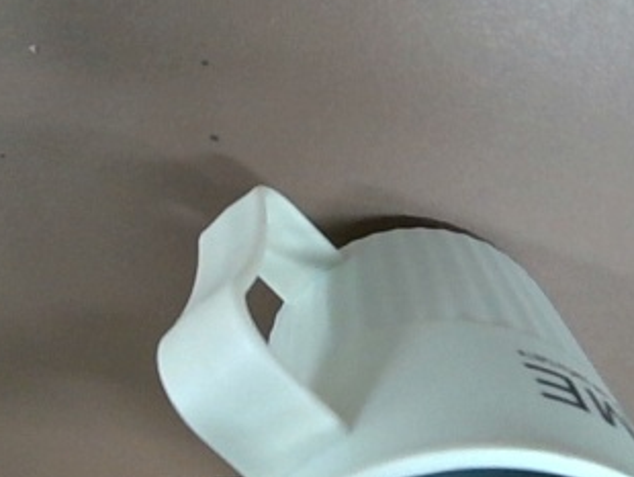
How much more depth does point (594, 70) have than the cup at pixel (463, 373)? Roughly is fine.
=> 0.06m
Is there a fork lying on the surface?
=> No, there is no fork in view.
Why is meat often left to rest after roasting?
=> To keep it juicy
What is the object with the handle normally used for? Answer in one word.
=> Drinking
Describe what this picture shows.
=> A pale mug with an angular handle, a ribbed lower part and some dark lettering is seen from above on a plain brownish surface.
